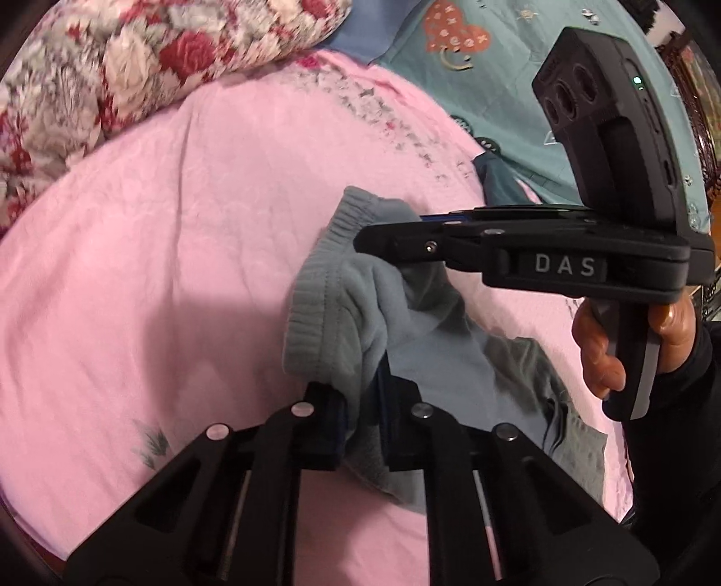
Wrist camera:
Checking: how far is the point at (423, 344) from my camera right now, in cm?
17.5
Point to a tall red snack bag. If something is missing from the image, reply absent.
absent
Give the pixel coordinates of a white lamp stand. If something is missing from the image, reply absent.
absent
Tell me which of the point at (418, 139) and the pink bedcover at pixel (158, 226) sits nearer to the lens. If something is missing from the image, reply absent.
pink bedcover at pixel (158, 226)
